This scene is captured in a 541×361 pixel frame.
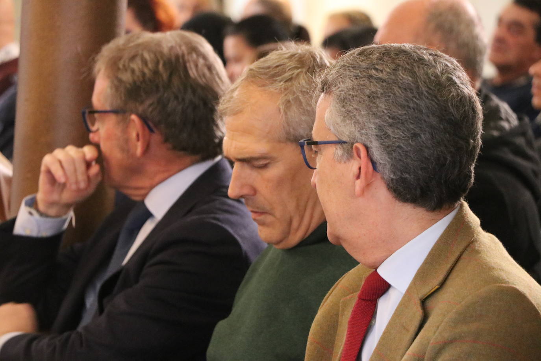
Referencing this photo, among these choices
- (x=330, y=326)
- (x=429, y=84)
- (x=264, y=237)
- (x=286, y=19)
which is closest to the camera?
(x=429, y=84)

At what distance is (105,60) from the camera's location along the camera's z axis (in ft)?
14.7

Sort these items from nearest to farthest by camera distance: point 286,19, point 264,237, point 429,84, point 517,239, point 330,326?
point 429,84, point 330,326, point 264,237, point 517,239, point 286,19

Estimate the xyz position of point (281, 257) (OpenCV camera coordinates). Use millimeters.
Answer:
(29, 206, 3510)

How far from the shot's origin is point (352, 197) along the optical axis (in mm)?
2486

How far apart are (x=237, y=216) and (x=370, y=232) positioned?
5.00 ft

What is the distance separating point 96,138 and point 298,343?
64.5 inches

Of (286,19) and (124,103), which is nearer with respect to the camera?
(124,103)

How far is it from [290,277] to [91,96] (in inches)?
76.4

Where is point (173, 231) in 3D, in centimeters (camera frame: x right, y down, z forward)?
(-28, 15, 381)

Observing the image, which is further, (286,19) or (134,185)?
(286,19)

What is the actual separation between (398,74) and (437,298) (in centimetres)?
40

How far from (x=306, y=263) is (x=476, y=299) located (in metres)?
1.33

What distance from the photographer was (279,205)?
3432 mm

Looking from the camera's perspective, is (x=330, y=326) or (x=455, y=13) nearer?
(x=330, y=326)

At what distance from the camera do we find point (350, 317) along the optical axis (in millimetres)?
2592

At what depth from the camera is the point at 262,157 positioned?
3381 millimetres

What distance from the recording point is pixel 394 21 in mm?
5281

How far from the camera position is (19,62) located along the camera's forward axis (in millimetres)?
5117

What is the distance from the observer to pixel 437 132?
229 cm

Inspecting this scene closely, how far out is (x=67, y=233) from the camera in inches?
212

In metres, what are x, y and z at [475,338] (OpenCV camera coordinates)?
(0.31, 0.24, 2.02)

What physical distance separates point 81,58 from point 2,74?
238cm
